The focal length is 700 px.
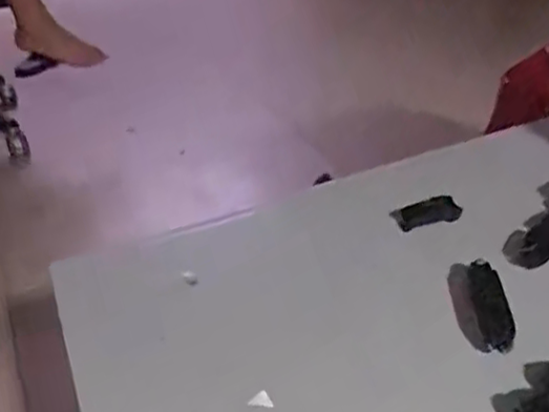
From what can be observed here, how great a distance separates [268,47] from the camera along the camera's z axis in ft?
1.62

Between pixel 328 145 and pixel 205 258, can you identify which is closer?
pixel 205 258

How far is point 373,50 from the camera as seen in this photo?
0.58 m

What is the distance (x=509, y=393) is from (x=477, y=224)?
15.4cm

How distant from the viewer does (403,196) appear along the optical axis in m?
0.55

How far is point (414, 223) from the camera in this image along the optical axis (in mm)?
531

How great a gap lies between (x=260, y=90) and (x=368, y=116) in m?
0.15

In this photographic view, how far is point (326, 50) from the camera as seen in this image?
53.3cm

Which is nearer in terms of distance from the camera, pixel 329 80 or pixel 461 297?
pixel 461 297

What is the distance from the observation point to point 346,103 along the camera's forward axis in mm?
644

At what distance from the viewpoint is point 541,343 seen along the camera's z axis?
413mm

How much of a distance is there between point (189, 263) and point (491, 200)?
0.24m

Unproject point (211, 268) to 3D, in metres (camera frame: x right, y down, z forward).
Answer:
(-0.045, 0.044, 0.496)

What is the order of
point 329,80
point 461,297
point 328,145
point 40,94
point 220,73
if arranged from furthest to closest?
point 328,145
point 329,80
point 220,73
point 461,297
point 40,94

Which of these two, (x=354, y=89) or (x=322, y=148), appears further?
(x=322, y=148)

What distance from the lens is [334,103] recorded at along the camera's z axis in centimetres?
61.9

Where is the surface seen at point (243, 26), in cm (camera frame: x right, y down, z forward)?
(-2.0, -11.3, 44.1)

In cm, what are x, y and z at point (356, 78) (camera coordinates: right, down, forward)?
(7.1, -11.0, 59.7)

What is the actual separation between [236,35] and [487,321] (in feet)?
0.80

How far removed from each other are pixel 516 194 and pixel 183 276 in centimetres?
26.8

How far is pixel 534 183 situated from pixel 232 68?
25.8 centimetres

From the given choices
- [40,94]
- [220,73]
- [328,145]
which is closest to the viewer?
[40,94]

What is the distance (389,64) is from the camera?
2.005 ft
